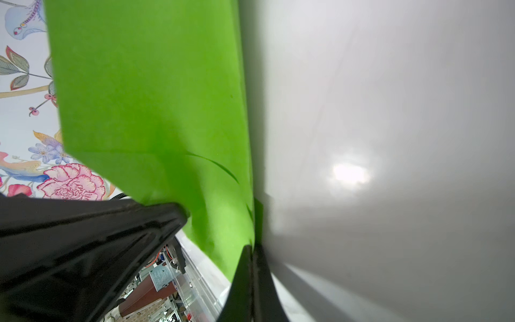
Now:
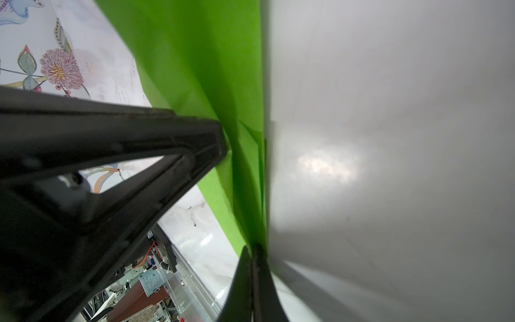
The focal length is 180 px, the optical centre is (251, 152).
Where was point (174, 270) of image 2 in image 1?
[183, 271]
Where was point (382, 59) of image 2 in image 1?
[383, 153]
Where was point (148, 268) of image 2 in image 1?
[158, 263]
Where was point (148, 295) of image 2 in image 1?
[157, 289]
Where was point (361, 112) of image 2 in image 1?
[363, 190]
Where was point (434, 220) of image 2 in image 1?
[429, 299]
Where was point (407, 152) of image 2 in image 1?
[404, 235]
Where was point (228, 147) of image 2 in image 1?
moved
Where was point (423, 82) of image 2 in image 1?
[419, 183]
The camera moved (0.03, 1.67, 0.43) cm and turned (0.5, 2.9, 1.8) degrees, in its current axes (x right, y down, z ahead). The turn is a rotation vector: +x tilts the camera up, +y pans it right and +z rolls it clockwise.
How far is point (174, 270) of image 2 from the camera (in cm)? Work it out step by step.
Match in image 1: (183, 271)
Lens distortion: small, but non-square pixels can throw off triangulation
Estimated depth ≈ 31.5 cm
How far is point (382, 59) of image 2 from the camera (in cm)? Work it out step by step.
Match in image 1: (383, 153)
Lens distortion: small, but non-square pixels can throw off triangulation
Estimated depth ≈ 3.5 cm
